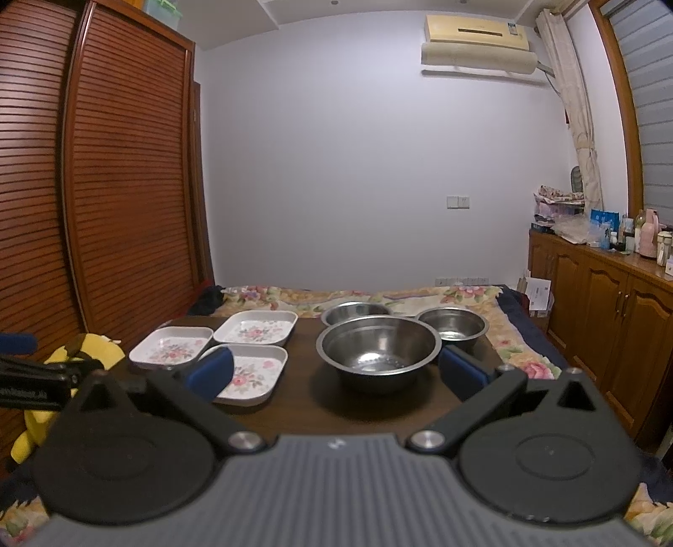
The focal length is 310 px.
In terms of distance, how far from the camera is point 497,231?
2.048 metres

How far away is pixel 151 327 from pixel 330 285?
1450mm

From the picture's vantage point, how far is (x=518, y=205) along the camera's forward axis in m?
1.974

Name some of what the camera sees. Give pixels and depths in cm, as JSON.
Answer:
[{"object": "large bowl", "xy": [378, 351], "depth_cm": 47.6}]

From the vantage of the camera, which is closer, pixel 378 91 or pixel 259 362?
pixel 259 362

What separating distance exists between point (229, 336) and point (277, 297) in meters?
0.968

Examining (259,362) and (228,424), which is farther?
(259,362)

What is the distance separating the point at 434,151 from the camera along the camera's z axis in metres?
1.984

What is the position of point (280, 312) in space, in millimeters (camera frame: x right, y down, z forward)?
(-121, 75, 625)

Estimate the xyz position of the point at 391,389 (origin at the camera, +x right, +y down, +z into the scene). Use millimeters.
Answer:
(64, 141, 363)

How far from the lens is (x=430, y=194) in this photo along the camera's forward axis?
81.25 inches

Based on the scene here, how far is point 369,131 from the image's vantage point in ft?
6.601

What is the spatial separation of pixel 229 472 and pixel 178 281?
55.04 inches

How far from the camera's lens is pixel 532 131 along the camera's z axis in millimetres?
1809

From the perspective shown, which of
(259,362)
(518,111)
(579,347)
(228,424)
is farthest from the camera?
(518,111)

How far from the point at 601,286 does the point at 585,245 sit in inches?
11.65

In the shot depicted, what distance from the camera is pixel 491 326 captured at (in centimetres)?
109.1

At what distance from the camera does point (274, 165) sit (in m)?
2.169
